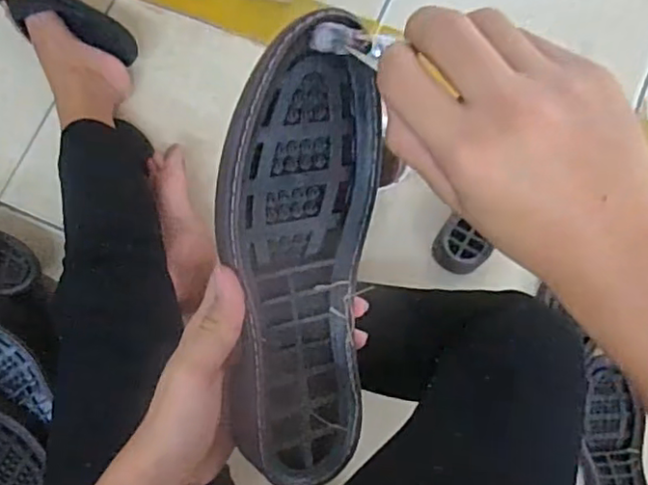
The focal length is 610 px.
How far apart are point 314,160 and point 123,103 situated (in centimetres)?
65.3

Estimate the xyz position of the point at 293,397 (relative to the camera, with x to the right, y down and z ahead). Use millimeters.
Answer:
(-19, 90, 344)

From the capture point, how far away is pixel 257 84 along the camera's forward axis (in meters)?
0.30

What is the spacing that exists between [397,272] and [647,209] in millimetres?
589

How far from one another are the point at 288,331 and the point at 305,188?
0.260ft

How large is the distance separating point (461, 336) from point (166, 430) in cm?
42.1

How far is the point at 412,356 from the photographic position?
666 mm

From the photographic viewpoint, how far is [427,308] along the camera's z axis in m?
0.68

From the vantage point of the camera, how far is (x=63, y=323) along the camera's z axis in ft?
2.08

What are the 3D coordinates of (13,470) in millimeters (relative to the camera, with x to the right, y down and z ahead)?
(-365, 268, 638)

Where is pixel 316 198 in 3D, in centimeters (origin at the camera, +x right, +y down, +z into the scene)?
(-0.8, -2.2, 35.3)

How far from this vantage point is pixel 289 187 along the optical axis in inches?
13.47

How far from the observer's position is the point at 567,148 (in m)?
0.26

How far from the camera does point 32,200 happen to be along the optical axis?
86.9 centimetres

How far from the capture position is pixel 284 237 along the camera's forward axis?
13.66 inches

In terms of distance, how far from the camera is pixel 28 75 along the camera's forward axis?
94.8cm

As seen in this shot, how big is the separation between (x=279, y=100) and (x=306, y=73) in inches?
0.80
